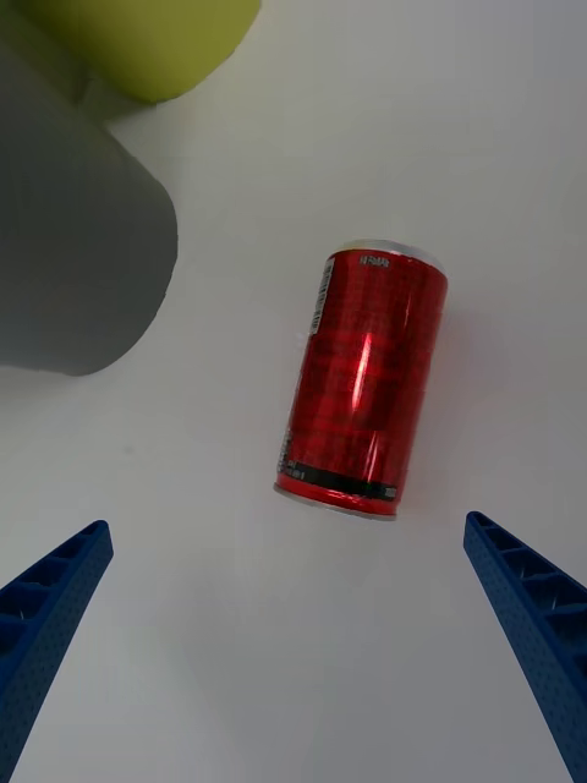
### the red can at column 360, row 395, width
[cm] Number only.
4.8

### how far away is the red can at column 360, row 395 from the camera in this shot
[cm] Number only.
17.6

